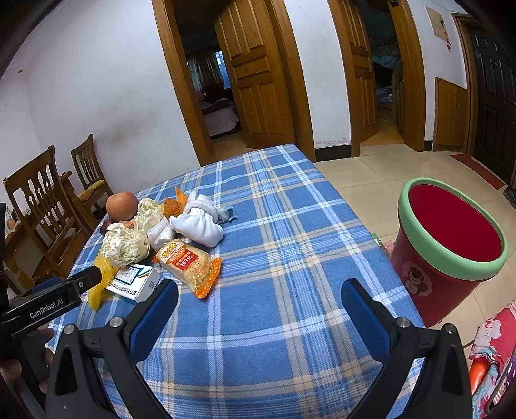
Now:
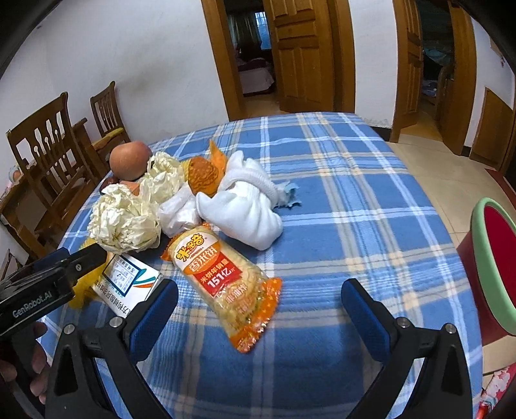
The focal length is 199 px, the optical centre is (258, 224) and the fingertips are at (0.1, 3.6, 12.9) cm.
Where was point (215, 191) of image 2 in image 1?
[179, 215]
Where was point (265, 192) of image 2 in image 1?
[208, 212]
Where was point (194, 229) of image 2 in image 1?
[170, 241]
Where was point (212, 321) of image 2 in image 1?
[184, 290]
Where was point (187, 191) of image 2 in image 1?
[165, 221]
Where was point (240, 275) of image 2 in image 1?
[197, 257]
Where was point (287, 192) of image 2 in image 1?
[226, 211]
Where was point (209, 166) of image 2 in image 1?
[175, 202]
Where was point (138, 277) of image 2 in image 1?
[139, 273]
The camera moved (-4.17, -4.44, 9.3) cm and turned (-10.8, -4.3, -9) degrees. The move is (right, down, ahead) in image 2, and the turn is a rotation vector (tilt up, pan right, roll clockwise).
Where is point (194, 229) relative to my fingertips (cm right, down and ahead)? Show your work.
Match in image 1: (170, 241)
Lens distortion: small
With the camera's turn undone = (170, 241) rotated by (10.8, 4.3, 9) degrees = (188, 191)
Disparity in y = 191 - 229 = -38 px
Pixels from centre = 191 - 224 = -33 px
Depth = (focal length × move down - pixels from centre × move ahead) / disparity = (199 × (-4.44) - (-33) × 9.3) / (-38) = (-883.56 - (-306.9)) / (-38) = -576.66 / (-38) = 15.2 cm
Right of the camera ≈ -5.1 cm
Down from the camera ≈ 0.4 cm
Offset = (right, down, depth) - fingertips = (-5.1, 0.4, 15.2) - (0.1, 3.6, 12.9) = (-5.2, -3.2, 2.3) cm
Between the fingers? no
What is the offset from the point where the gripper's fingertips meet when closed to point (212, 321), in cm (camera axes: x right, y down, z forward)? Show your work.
Match in image 1: (184, 290)
Lens distortion: significant, but it mostly cancels in the depth
With the camera's turn undone = (184, 290) rotated by (10.8, 4.3, 9) degrees = (197, 239)
Disparity in y = 239 - 321 = -82 px
Pixels from centre = 239 - 224 = 15 px
Depth = (focal length × move down - pixels from centre × move ahead) / disparity = (199 × (-4.44) - 15 × 9.3) / (-82) = (-883.56 - 139.5) / (-82) = -1023.06 / (-82) = 12.5 cm
Right of the camera ≈ -3.2 cm
Down from the camera ≈ 6.9 cm
Offset = (right, down, depth) - fingertips = (-3.2, 6.9, 12.5) - (0.1, 3.6, 12.9) = (-3.3, 3.3, -0.4) cm
Between the fingers? no
